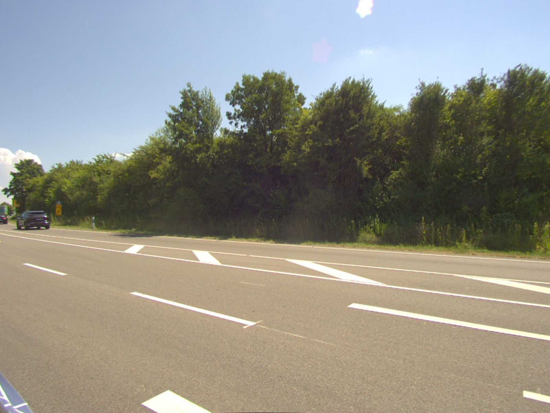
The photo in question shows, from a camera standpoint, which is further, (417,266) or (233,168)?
(233,168)

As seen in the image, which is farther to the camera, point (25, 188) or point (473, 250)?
point (25, 188)

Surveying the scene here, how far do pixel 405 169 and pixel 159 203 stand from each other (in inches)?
762

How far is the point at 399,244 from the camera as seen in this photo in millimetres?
14737

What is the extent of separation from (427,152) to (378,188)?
2.70 m

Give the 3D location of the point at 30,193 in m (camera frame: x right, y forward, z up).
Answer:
(-49.64, 68.06, 2.62)

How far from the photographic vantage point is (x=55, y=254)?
12.3 meters

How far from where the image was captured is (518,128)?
592 inches

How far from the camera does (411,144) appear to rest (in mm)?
16629

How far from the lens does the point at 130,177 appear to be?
33.2m

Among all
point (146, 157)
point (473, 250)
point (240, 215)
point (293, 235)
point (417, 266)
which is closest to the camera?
point (417, 266)

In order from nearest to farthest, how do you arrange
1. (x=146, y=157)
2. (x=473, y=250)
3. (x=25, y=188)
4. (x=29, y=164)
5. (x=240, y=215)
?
(x=473, y=250) → (x=240, y=215) → (x=146, y=157) → (x=25, y=188) → (x=29, y=164)

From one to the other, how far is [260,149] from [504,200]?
42.8ft

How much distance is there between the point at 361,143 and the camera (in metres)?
16.7

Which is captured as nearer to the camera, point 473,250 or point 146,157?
point 473,250

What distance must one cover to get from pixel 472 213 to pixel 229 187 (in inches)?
537

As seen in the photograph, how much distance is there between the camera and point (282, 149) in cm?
2254

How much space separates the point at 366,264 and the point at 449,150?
9.88 m

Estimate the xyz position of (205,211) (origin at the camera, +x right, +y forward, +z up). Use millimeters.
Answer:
(-4999, 24322, -354)

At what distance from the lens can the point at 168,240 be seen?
18.4 metres

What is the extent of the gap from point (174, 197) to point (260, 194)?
975cm

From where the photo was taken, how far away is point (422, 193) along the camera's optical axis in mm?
16469

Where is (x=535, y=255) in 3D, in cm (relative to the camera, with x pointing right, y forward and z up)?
(803, 1084, -148)
